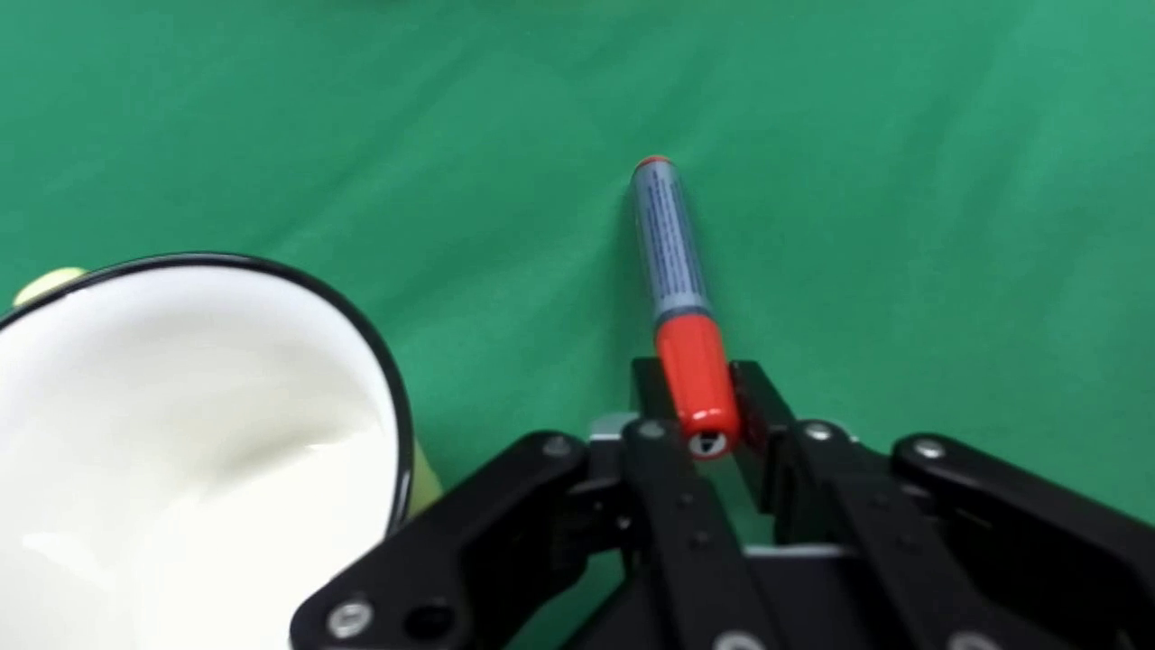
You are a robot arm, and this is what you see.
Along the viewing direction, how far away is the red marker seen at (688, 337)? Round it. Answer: 17cm.
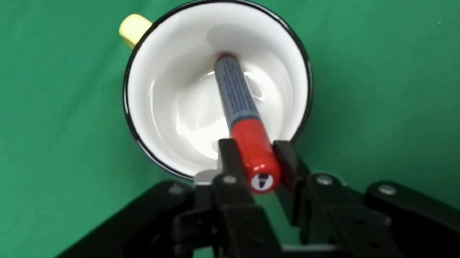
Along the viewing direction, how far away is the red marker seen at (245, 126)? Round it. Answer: 17cm.
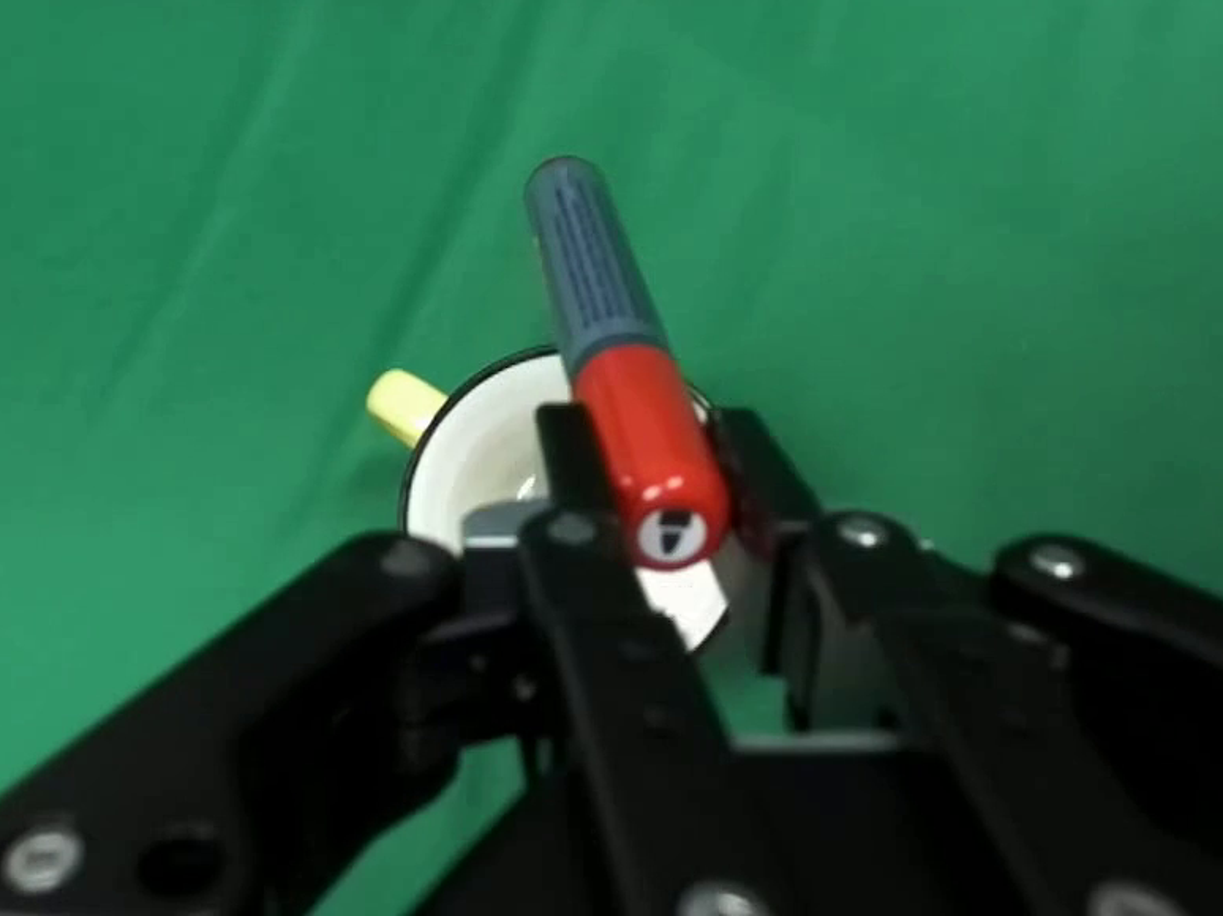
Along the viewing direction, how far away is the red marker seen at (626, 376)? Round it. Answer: 17cm.
